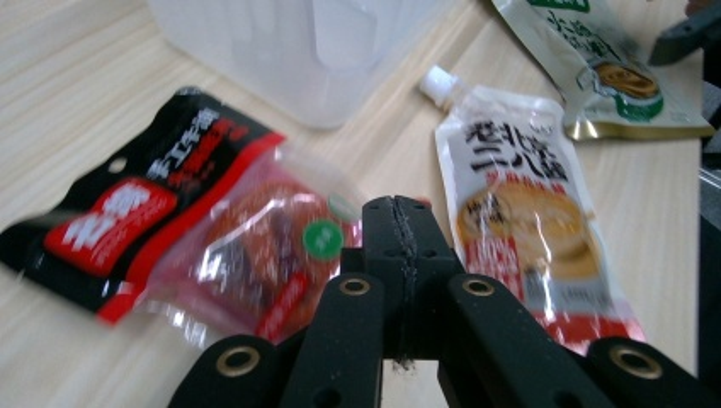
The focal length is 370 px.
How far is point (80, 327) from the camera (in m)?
0.143
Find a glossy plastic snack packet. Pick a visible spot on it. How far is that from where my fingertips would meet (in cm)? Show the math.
Where the fingertips would meet: at (392, 228), depth ~ 11.4 cm
Glossy plastic snack packet: at (199, 232), depth ~ 14.7 cm
Ahead = object depth - fingertip depth = 14.7 - 11.4 = 3.3 cm
Right of the fingertips ~ -7.4 cm
Down from the fingertips ~ 0.4 cm
Total distance = sqrt(ahead**2 + right**2 + down**2) = sqrt(3.3**2 + (-7.4)**2 + 0.4**2) = 8.1 cm
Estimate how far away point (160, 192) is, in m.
0.151
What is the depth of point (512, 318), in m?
0.061
